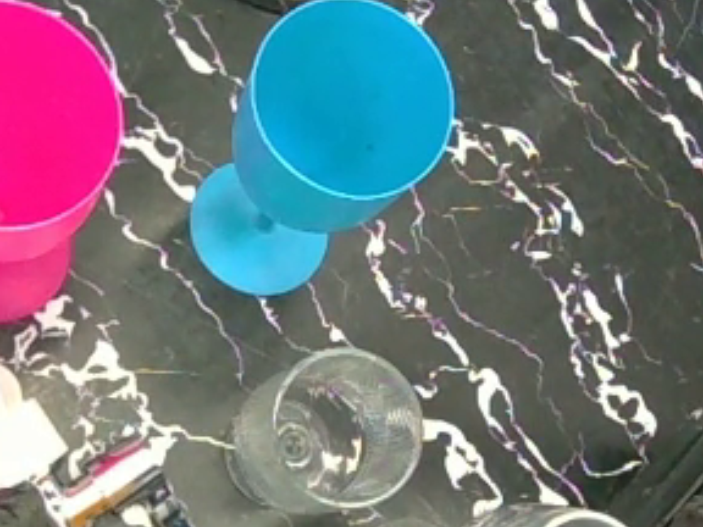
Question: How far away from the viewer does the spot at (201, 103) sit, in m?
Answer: about 0.578 meters

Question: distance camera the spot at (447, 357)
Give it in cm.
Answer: about 58.5 centimeters

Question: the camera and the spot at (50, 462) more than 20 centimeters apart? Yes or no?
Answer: yes

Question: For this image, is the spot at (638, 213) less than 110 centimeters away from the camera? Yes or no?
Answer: yes

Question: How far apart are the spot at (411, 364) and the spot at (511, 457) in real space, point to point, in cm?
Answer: about 7.7 centimeters

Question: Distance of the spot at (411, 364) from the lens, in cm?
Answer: about 57.7 centimeters

